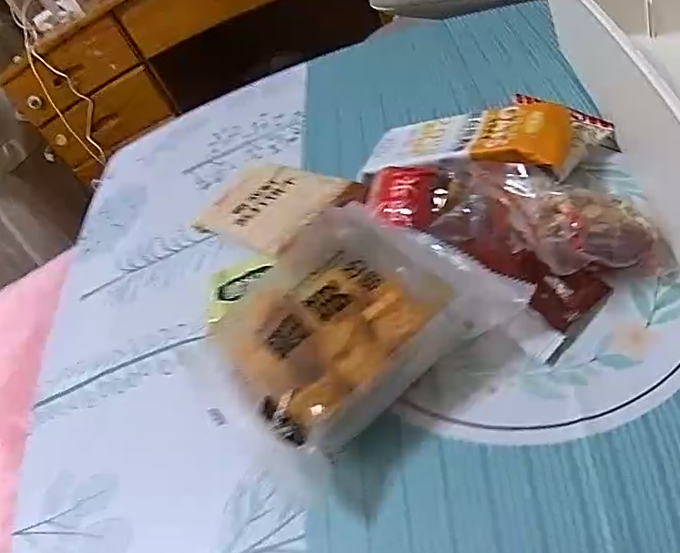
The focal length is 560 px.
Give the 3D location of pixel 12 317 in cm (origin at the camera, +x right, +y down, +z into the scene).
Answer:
(-47.0, 2.8, 70.3)

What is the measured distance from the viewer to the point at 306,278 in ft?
0.788

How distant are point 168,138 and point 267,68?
1235 mm

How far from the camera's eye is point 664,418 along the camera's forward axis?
0.619ft

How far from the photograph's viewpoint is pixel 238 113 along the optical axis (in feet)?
1.597

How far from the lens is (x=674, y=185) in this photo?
0.206 metres

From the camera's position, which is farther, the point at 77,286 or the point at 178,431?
the point at 77,286

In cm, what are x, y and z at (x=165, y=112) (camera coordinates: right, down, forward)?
(-41.5, -41.1, 125.9)

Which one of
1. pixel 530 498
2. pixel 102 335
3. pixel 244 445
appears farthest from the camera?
pixel 102 335

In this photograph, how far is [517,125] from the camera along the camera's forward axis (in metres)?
0.275

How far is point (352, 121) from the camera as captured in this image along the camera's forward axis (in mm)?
404

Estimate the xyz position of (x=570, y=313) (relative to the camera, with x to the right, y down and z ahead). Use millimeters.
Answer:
(100, 13, 230)

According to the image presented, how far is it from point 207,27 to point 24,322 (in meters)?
0.750

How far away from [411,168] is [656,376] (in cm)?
15.5

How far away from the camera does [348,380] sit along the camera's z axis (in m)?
0.206

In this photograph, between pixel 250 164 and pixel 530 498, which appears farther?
pixel 250 164

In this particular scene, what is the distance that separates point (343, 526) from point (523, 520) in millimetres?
74

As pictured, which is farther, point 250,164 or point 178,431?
point 250,164

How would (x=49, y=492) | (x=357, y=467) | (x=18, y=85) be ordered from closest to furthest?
(x=357, y=467) < (x=49, y=492) < (x=18, y=85)

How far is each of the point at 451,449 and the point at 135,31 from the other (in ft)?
3.926

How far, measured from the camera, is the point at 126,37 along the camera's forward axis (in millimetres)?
1106

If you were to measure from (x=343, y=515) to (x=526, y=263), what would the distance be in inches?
5.31

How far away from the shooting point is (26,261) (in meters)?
1.392
